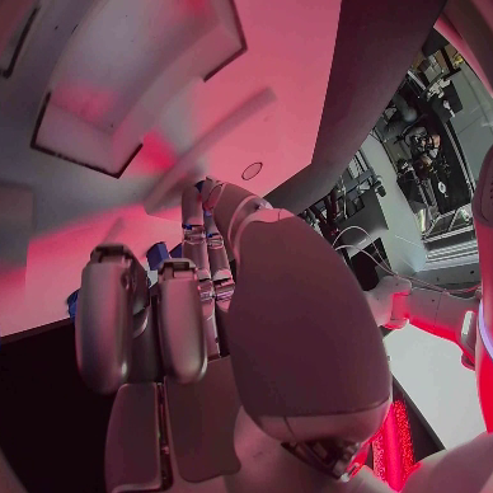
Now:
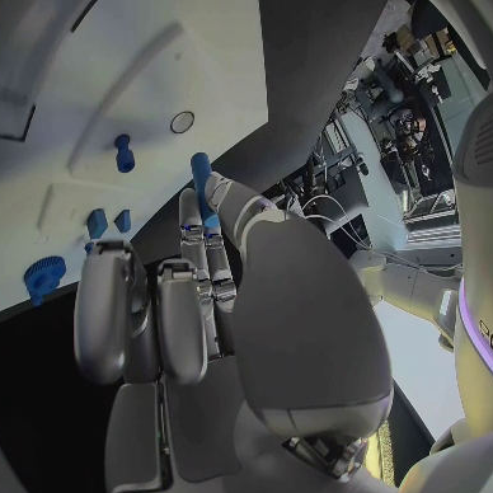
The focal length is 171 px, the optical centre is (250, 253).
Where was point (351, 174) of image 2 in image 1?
[369, 197]
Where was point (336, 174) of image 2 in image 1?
[355, 198]
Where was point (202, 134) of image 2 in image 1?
[262, 178]
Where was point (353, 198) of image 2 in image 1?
[373, 222]
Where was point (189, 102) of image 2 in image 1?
[262, 154]
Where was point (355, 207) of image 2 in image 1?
[375, 231]
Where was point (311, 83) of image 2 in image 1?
[348, 129]
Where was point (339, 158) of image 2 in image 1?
[358, 182]
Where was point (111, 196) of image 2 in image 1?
[173, 230]
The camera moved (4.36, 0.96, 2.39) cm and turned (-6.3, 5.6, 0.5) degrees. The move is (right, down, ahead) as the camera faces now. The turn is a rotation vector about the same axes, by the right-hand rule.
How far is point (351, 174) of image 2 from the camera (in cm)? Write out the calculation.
Same point in image 1: (369, 197)
Lens distortion: too large to triangulate
Estimated depth ≈ 128.4 cm
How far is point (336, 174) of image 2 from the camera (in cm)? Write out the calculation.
Same point in image 1: (355, 198)
Lens distortion: too large to triangulate
Estimated depth ≈ 133.7 cm
